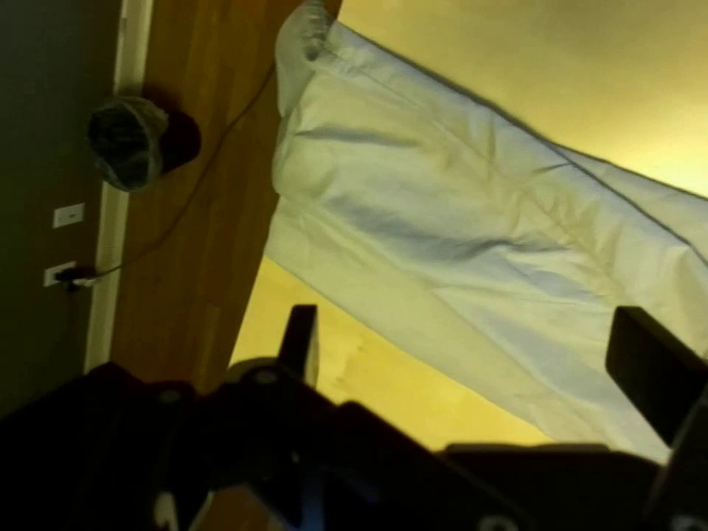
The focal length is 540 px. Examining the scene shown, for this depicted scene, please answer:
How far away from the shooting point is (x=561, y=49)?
0.38 m

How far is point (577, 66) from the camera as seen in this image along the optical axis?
1.233 ft

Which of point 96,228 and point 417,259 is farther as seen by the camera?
point 96,228

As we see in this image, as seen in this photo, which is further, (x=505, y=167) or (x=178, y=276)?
(x=178, y=276)

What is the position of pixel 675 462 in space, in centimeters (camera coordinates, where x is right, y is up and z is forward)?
(4.9, -3.0, 8.2)

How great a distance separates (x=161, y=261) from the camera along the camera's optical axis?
219.3 centimetres

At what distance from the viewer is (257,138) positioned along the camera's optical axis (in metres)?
1.82

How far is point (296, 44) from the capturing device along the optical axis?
0.45 metres

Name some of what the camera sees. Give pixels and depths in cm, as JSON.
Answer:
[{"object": "cloth", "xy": [456, 221], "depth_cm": 43.5}]

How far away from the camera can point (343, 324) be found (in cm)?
51.5

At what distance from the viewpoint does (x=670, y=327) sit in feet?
1.28

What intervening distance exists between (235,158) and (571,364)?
163.5cm

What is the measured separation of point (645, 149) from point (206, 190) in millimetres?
1792

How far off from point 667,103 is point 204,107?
1729mm

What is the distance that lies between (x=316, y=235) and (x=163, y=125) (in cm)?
144.2

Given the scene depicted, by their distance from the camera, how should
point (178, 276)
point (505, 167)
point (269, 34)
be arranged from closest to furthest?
point (505, 167), point (269, 34), point (178, 276)

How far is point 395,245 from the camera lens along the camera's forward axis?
18.16 inches

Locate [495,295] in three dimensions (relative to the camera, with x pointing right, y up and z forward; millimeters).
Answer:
(115, -24, 437)
